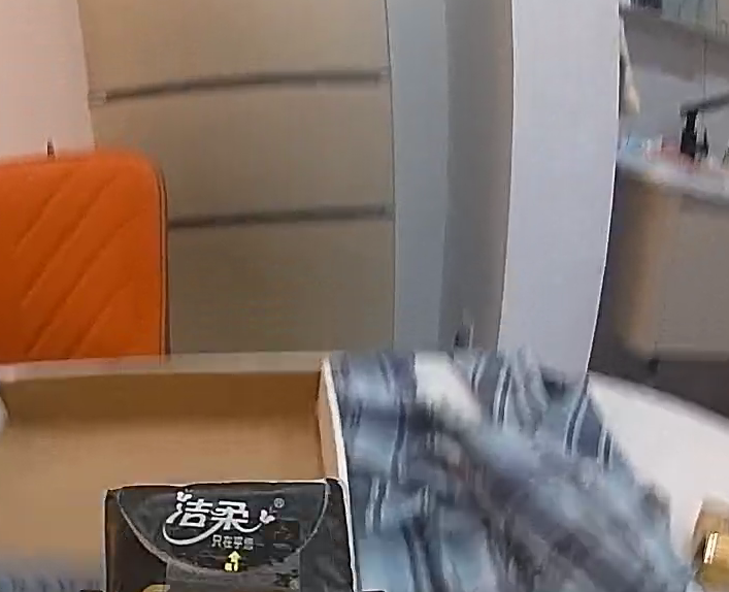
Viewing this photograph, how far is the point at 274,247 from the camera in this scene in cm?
112.5

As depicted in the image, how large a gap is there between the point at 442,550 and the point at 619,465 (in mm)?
158

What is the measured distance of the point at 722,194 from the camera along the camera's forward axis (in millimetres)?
1259

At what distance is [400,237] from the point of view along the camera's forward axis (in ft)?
5.572

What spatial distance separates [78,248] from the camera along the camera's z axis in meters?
0.548

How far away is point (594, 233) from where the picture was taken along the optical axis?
1276 mm

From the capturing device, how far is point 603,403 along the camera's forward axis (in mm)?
461

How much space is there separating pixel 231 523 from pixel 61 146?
1.586 metres

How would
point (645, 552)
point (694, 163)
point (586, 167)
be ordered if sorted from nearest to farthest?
point (645, 552) < point (586, 167) < point (694, 163)

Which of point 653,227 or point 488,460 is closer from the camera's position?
point 488,460

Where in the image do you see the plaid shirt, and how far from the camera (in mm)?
[541, 572], 276 mm

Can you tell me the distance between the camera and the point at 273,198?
1.097m

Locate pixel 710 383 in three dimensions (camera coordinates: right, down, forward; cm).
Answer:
(118.6, 21.8, 190.9)

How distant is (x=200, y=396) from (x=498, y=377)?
222 millimetres

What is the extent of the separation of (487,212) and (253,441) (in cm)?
107.4

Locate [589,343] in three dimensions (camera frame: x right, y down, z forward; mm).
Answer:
(506, 85, 1360)

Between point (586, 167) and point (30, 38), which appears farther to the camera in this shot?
point (30, 38)

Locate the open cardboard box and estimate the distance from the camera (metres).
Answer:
(150, 459), 0.366 metres

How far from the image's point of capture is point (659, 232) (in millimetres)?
1289
